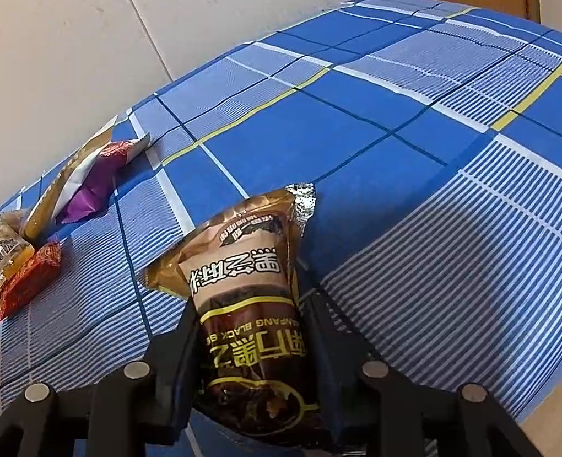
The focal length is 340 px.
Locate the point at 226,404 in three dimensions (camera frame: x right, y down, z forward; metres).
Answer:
(-0.015, 0.051, 0.087)

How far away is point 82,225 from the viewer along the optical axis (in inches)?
9.02

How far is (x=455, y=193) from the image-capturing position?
149 millimetres

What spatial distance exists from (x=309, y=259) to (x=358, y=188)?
0.048 metres

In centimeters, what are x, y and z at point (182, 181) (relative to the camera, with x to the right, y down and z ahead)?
(-6.7, -3.2, 22.3)

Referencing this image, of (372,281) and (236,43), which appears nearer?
(372,281)

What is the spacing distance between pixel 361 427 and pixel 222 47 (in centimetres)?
47.5

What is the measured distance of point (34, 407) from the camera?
0.055 metres

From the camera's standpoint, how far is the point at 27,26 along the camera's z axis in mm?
268

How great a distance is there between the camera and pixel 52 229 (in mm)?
234

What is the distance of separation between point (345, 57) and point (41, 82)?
1.193 feet

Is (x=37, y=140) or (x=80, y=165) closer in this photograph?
(x=80, y=165)

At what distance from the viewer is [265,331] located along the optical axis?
0.098m

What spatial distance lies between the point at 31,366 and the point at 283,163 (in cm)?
20.2

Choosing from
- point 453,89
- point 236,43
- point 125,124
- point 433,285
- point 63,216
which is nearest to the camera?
point 433,285

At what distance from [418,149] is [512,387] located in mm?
133

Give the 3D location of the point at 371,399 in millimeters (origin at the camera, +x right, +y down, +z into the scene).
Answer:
(23, 42, 73)

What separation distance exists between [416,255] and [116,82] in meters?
0.413

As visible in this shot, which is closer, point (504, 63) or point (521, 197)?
point (521, 197)

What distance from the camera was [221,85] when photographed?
0.315 m

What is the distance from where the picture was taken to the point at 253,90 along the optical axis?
0.937 feet

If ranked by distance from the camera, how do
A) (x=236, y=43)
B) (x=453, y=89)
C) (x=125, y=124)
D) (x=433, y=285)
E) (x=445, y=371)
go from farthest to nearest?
(x=236, y=43), (x=125, y=124), (x=453, y=89), (x=433, y=285), (x=445, y=371)

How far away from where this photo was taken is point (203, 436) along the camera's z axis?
11.0cm
